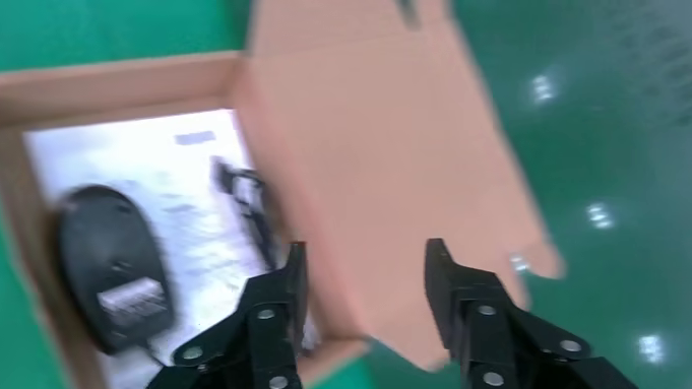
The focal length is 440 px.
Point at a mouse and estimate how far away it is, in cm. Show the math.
Location: (110, 269)
Opposite edges: (90, 185), (134, 347)
Span in the image = √((134 − 90)² + (347 − 185)²) = 168 px
Actual span ≈ 10.6 cm
Distance = focal length × actual span / span in the image = 440 × 10.6 / 168 = 27.8 cm
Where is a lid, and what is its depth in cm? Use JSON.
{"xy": [385, 152], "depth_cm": 36.8}
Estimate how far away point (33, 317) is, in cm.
27.4
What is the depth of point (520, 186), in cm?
43.8
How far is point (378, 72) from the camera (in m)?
0.39
